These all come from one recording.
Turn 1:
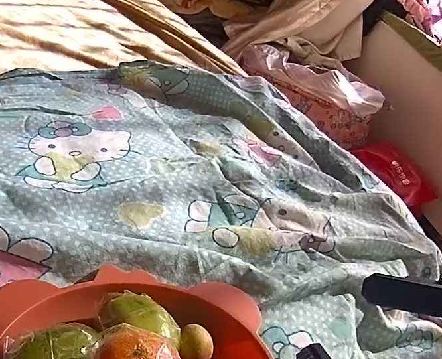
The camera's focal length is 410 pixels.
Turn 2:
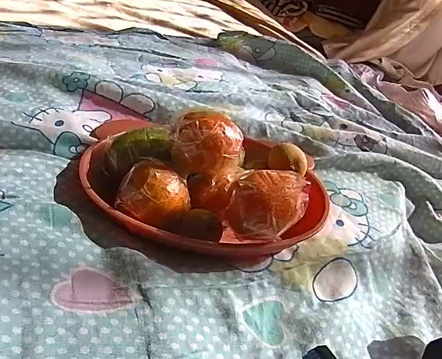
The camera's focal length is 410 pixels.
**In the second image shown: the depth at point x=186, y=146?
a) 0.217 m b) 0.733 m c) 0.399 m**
a

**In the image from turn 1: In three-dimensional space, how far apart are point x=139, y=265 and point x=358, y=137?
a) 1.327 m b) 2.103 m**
a

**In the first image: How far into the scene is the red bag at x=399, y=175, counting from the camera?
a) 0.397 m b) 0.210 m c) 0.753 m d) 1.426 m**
d

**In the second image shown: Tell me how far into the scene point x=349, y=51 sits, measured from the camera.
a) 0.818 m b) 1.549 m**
b

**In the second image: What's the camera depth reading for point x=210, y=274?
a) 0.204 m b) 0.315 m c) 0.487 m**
a

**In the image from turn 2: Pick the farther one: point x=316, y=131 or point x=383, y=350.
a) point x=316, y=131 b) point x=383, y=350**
a

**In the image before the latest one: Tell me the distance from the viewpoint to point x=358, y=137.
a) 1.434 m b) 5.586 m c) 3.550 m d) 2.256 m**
a

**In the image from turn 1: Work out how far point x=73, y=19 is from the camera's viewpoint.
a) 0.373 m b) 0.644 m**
b

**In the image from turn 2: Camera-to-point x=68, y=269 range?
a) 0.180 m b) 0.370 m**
a

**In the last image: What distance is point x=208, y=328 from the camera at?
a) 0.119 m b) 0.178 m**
b

